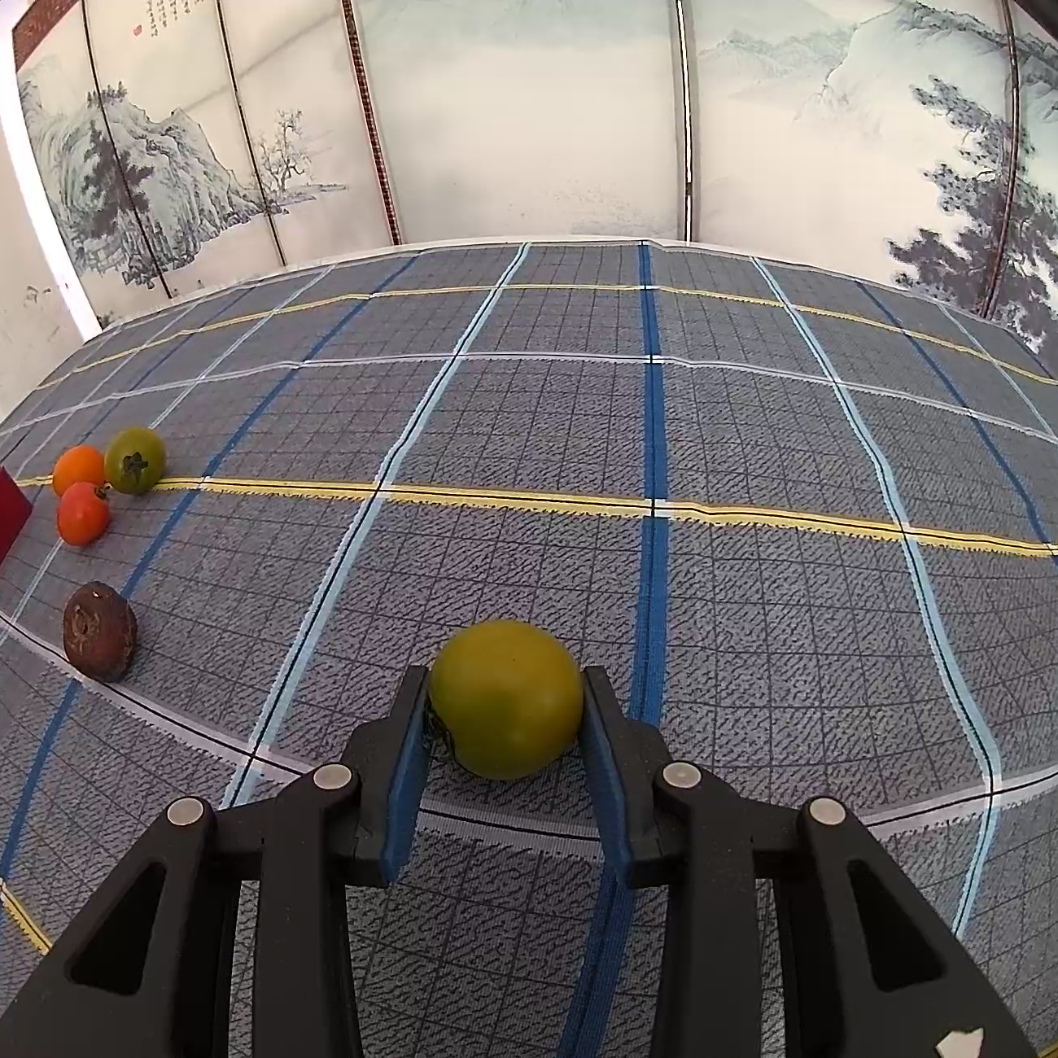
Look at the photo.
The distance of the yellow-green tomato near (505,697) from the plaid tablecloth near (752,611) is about 3 inches.
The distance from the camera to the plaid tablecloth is 6 inches.
